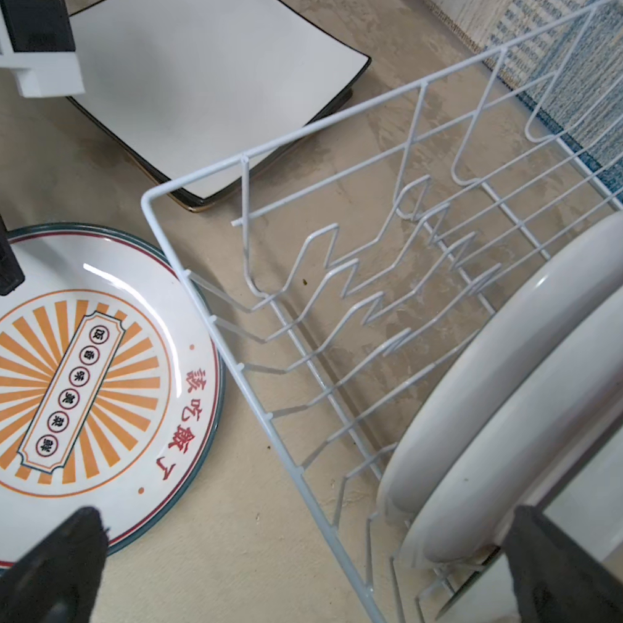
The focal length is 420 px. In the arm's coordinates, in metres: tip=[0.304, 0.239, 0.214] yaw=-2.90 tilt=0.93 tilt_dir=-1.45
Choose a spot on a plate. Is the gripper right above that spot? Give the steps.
Plate: at (44, 400)
Where the gripper would land: (253, 522)
Gap right in the image ≈ -0.141 m
Gap up in the image ≈ 0.068 m
Image right, in the arm's axes = (cos(yaw), sin(yaw)) = (cos(-2.90), sin(-2.90)) = (-0.971, -0.239)
Image up, in the arm's axes = (-sin(yaw), cos(yaw)) = (0.239, -0.971)
Move = gap right × image right + gap up × image up = -0.141 × (-0.971, -0.239) + 0.068 × (0.239, -0.971) = (0.153, -0.032) m
New position = tip + move = (0.304, 0.239) + (0.153, -0.032) = (0.457, 0.207) m
Length of the move = √(0.153² + (-0.032)²) = 0.156 m
Lined up (within 0.02 m)? 0.156 ≥ 0.02, so no
